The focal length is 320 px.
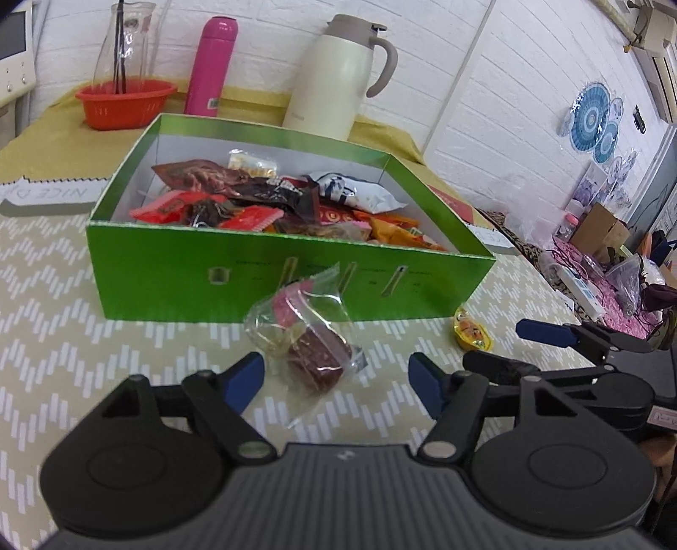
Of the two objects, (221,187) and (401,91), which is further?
(401,91)

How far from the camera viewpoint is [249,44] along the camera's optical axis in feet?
1.475

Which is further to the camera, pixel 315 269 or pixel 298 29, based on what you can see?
pixel 298 29

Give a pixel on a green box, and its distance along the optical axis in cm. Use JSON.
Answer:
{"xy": [253, 279], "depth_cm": 16.5}

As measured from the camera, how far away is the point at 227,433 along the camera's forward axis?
0.063m

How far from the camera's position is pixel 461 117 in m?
0.706

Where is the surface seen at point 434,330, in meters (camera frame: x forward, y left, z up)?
(0.251, -0.070, -0.040)

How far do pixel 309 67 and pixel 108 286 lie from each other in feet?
1.653

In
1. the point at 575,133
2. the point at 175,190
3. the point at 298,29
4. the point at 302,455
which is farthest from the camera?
the point at 575,133

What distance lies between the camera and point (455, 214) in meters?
0.276

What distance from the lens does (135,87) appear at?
34.9 centimetres

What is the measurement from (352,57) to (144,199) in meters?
0.414

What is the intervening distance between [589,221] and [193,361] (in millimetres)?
1606

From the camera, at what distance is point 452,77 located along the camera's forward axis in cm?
62.0

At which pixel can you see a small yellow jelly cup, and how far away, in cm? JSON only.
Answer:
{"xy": [473, 334], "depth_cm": 24.0}

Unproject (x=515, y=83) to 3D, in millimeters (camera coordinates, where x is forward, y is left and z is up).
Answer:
(667, -469, 556)

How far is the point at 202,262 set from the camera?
0.145 metres

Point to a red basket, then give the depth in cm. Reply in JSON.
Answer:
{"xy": [125, 103], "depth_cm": 30.9}

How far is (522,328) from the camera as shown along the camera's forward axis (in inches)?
9.69

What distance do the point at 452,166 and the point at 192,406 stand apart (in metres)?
0.885
